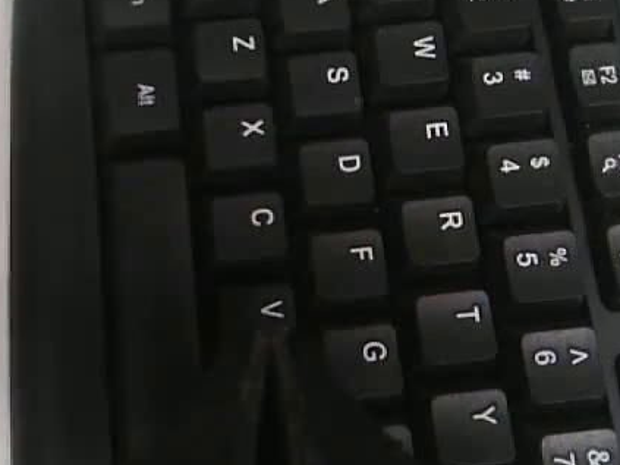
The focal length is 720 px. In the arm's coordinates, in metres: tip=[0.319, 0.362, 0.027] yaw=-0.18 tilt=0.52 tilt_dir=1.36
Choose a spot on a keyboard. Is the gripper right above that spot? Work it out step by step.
Keyboard: pixel (380, 162)
Where the gripper would land: (264, 411)
Gap right in the image ≈ 0.023 m
Gap up in the image ≈ 0.050 m
Image right, in the arm's axes = (cos(yaw), sin(yaw)) = (cos(-0.18), sin(-0.18)) = (0.984, -0.179)
Image up, in the arm's axes = (-sin(yaw), cos(yaw)) = (0.179, 0.984)
Move = gap right × image right + gap up × image up = 0.023 × (0.984, -0.179) + 0.050 × (0.179, 0.984) = (0.032, 0.045) m
Target = tip + move = (0.319, 0.362) + (0.032, 0.045) = (0.351, 0.407) m
Length of the move = √(0.032² + 0.045²) = 0.055 m
Lined up (within 0.02 m)? 0.055 ≥ 0.02, so no
